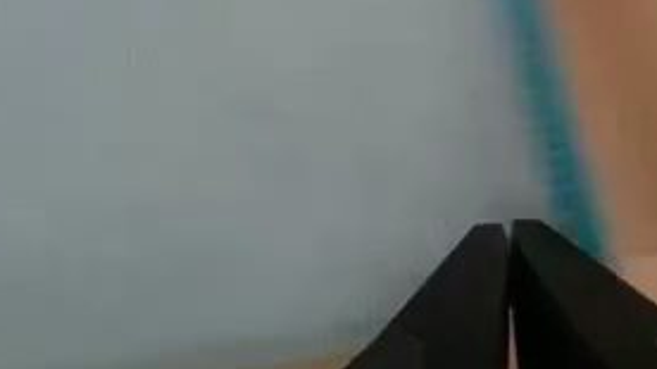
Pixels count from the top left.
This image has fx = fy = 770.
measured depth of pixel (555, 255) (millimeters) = 89
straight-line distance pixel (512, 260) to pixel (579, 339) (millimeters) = 22
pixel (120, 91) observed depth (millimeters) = 122
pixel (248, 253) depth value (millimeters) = 119
